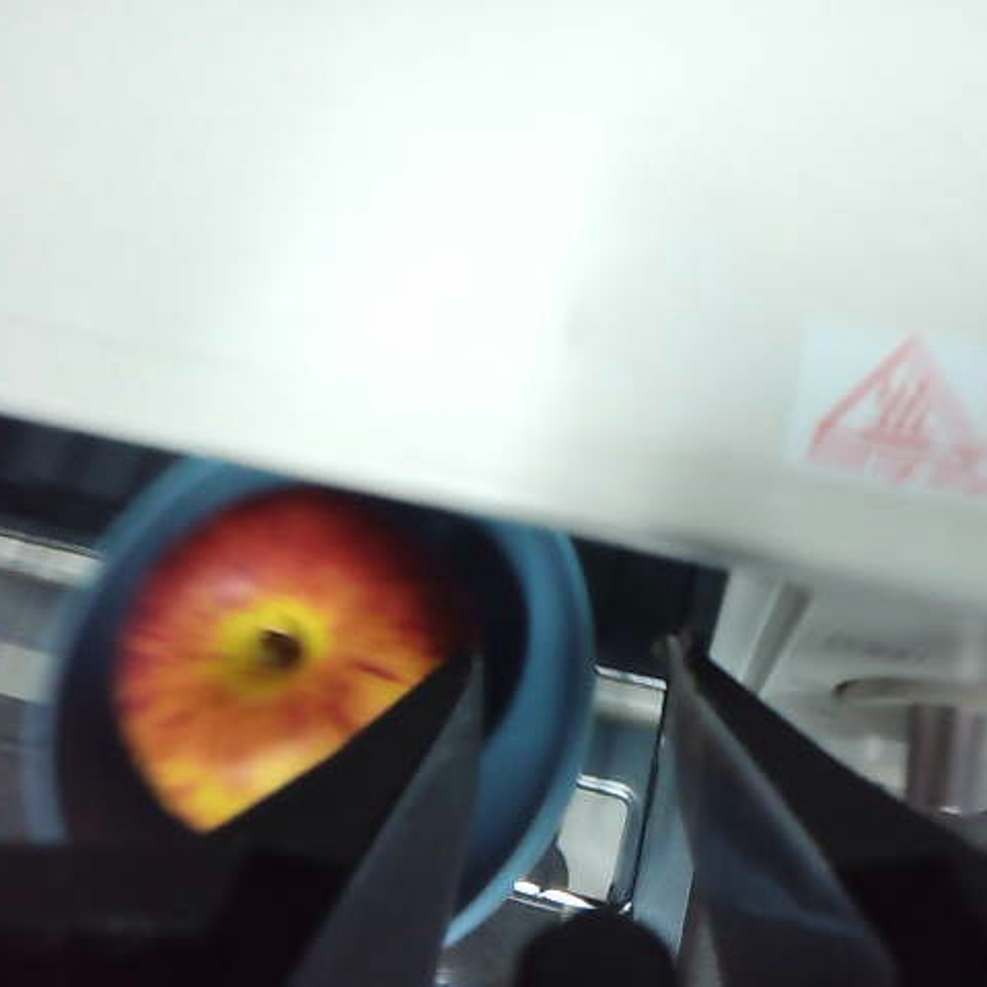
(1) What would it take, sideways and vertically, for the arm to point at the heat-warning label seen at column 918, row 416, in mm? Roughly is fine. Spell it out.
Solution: Right by forty-four millimetres, up by thirty-six millimetres.
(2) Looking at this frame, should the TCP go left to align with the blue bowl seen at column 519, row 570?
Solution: Yes.
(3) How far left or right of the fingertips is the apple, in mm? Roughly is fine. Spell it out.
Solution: Left by fifty-seven millimetres.
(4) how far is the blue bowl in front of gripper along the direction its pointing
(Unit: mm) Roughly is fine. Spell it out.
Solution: Sixty-four millimetres.
